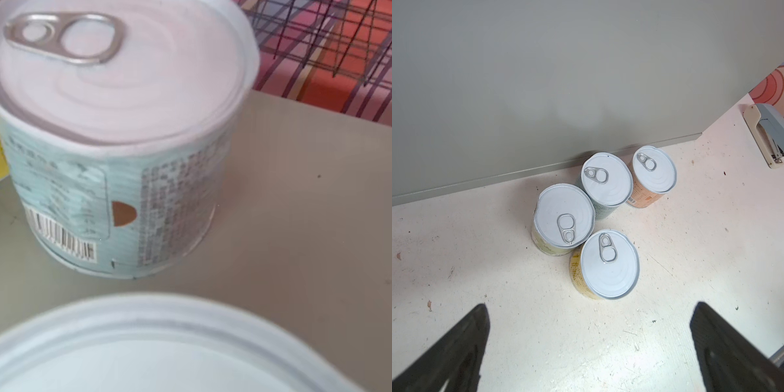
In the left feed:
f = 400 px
Prompt: what depth is the light-blue can located at (x=116, y=119) at
Report lengths in inches. Round it.
Response: About 4 inches

Prompt: Which is more close to camera, the point at (x=384, y=115) or the point at (x=370, y=389)?
Response: The point at (x=370, y=389)

Prompt: the point at (x=15, y=125) vs the point at (x=296, y=75), which is further away
Response: The point at (x=296, y=75)

Prompt: The light-blue can located at (x=116, y=119) from the point at (x=162, y=64), distance? Report lengths in inches. Round it.
Response: About 1 inch

Prompt: How far off is the point at (x=166, y=20) from whoever took this picture? Report lengths in inches. Round it.
Response: About 5 inches

Prompt: Give an estimate of the distance between the point at (x=370, y=389) and the point at (x=166, y=20). Report lengths in inches. Round it.
Response: About 5 inches

